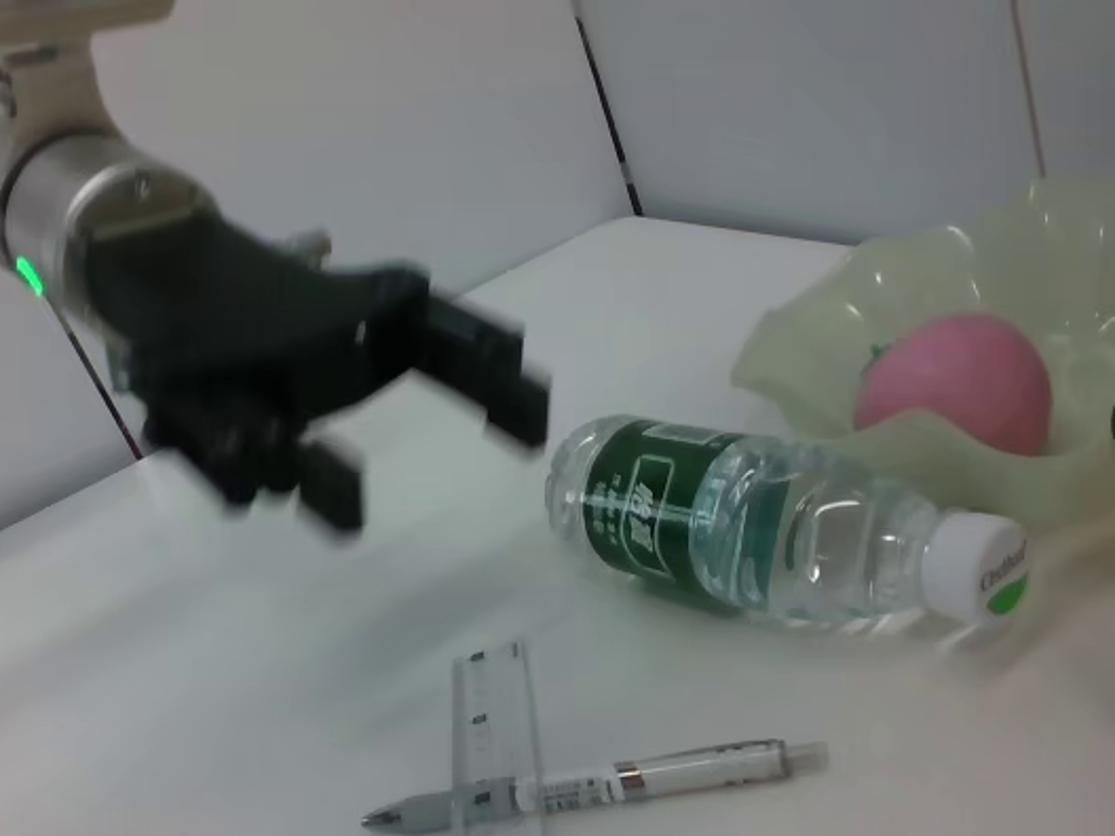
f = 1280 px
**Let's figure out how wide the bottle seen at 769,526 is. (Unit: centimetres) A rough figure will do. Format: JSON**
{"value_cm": 6}

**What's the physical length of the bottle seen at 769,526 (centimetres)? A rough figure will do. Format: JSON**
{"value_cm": 18}

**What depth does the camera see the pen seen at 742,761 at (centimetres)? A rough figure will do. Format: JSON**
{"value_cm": 38}

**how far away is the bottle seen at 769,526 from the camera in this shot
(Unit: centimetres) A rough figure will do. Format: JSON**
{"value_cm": 42}

